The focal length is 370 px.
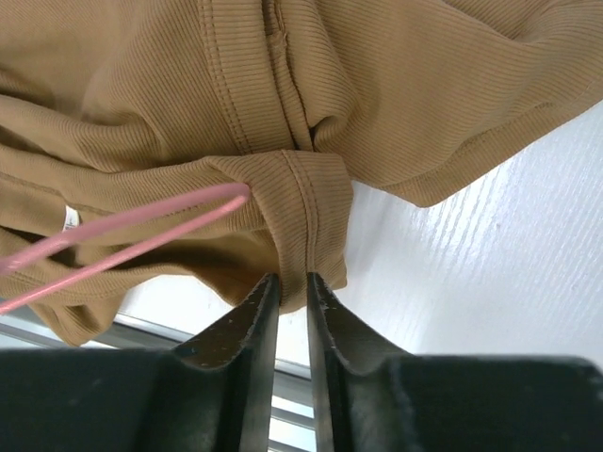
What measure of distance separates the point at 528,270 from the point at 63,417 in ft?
0.656

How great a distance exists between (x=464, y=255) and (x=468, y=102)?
0.082m

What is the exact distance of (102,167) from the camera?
0.149 meters

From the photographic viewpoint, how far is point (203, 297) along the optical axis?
0.224 meters

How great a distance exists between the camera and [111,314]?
227mm

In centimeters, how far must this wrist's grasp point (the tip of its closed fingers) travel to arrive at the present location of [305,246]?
1.5

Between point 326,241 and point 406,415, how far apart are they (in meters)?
0.120

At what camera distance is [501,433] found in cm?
3.0

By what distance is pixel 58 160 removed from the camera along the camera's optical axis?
0.171 meters

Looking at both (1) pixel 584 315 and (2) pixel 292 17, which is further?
(1) pixel 584 315

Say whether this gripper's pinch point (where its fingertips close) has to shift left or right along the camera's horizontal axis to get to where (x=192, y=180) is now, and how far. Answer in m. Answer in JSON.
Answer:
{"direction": "left", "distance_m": 0.039}

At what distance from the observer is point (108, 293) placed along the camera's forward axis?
0.206 metres

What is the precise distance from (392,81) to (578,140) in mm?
87

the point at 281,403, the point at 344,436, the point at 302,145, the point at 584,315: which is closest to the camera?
the point at 344,436

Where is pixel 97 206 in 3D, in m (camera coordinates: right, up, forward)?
(-0.093, 0.010, 0.167)

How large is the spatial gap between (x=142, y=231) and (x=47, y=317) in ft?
0.395

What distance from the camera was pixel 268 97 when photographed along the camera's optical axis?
0.451ft

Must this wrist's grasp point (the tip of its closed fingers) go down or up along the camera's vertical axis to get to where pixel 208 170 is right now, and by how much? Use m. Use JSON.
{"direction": "up", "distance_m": 0.042}

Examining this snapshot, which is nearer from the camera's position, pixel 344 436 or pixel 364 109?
pixel 344 436

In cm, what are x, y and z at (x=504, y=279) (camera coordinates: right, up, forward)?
(10.2, -2.5, 18.4)

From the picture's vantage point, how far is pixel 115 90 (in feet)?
0.449

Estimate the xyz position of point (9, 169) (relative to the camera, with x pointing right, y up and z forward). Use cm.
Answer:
(-14.8, 3.1, 18.6)

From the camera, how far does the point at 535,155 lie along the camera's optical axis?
163 mm

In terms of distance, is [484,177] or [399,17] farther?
[484,177]

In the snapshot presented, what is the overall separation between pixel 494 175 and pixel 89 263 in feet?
0.677

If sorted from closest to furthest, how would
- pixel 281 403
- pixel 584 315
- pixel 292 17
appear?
pixel 292 17 < pixel 584 315 < pixel 281 403

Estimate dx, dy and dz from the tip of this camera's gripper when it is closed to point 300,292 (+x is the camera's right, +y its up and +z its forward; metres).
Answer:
(0.003, -0.006, 0.002)
